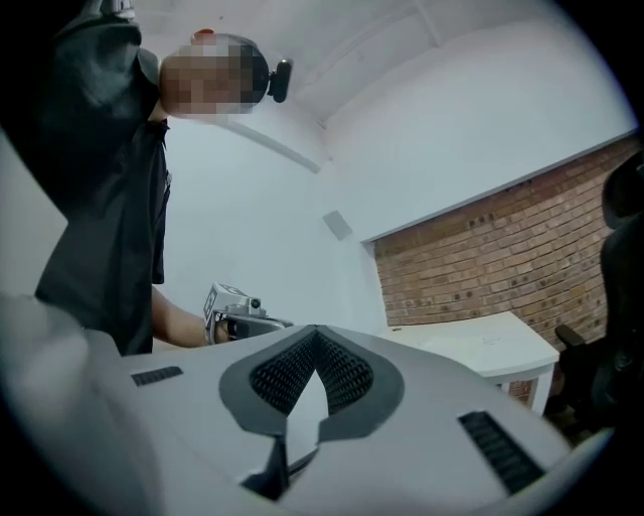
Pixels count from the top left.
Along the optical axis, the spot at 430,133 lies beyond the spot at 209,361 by 71.5 centimetres.
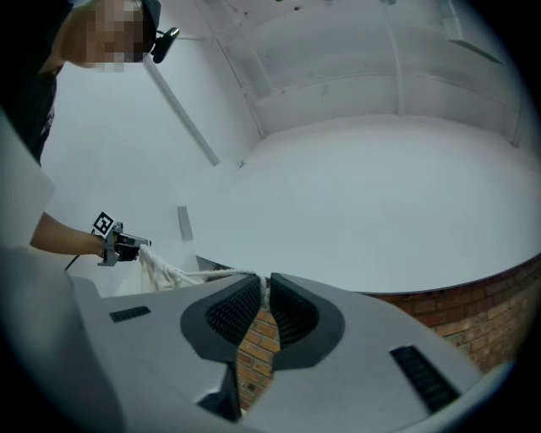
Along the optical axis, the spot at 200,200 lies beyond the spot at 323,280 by 43.4 centimetres.
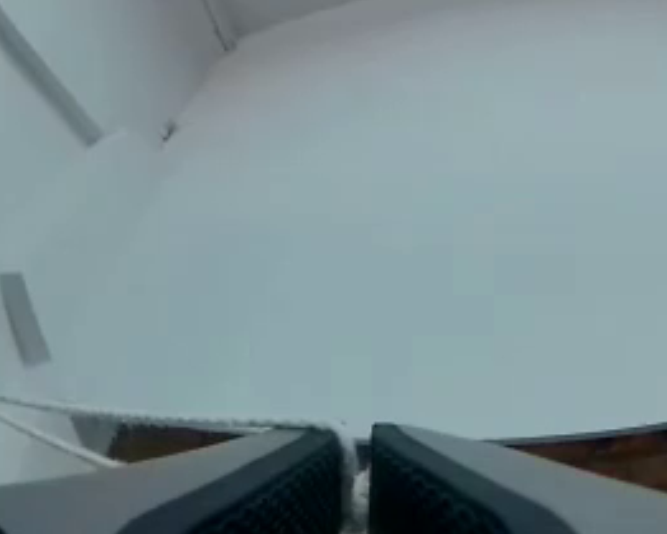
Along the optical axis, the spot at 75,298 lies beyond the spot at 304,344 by 23.6 centimetres.
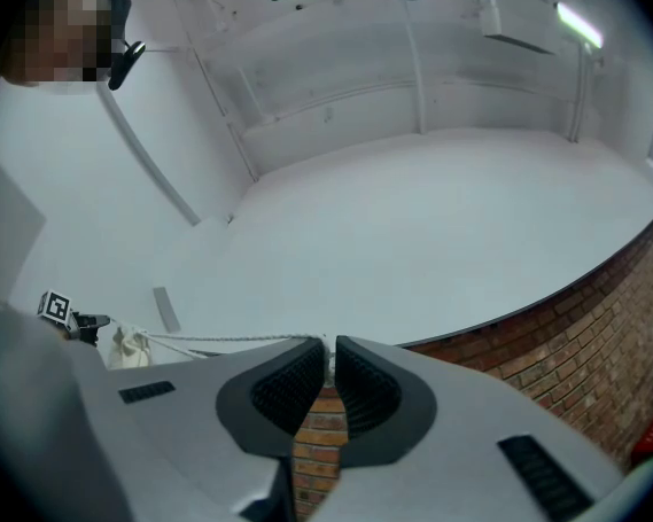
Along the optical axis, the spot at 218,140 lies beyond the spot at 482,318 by 75.7 centimetres.
